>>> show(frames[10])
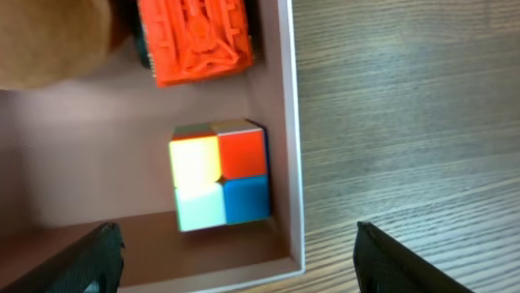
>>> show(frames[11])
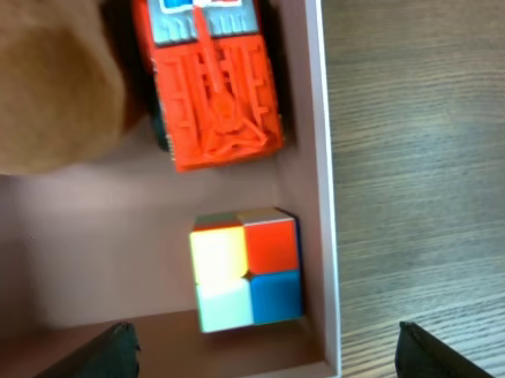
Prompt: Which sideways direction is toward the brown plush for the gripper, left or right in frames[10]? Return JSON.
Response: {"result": "left"}

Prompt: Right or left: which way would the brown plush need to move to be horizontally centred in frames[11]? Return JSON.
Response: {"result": "right"}

